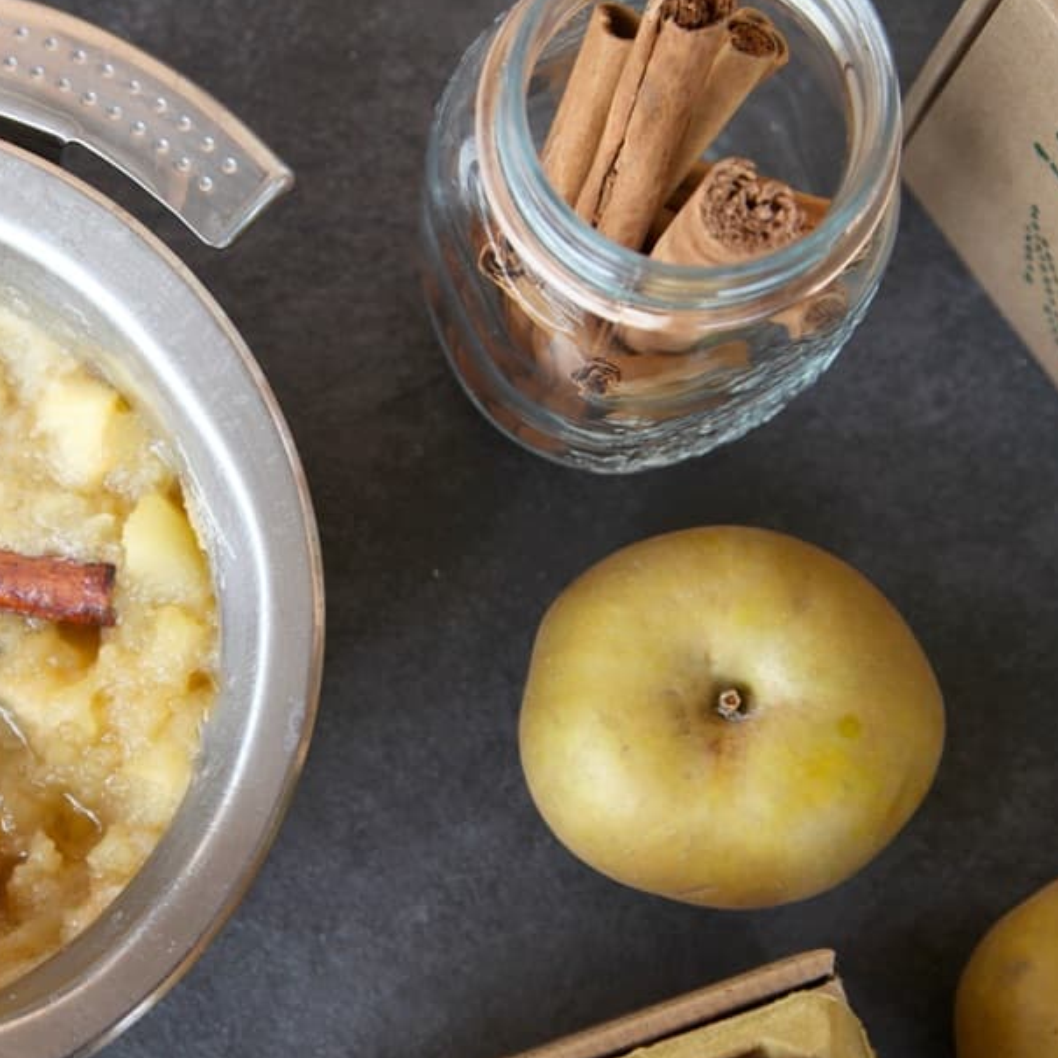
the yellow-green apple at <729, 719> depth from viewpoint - 52.3 centimetres
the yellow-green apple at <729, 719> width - 7.8 centimetres
